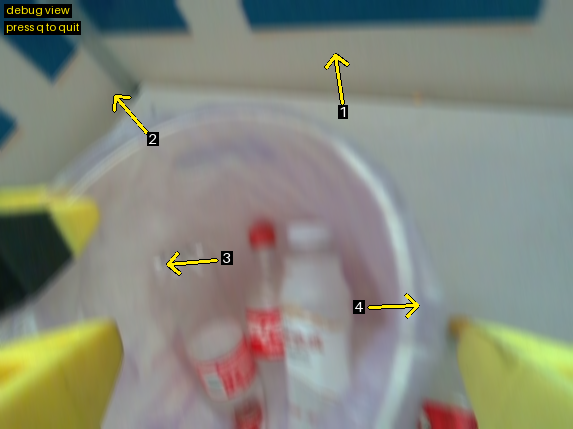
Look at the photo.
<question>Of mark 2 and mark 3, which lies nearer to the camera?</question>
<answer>mark 3</answer>
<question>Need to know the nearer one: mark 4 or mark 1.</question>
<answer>mark 4</answer>
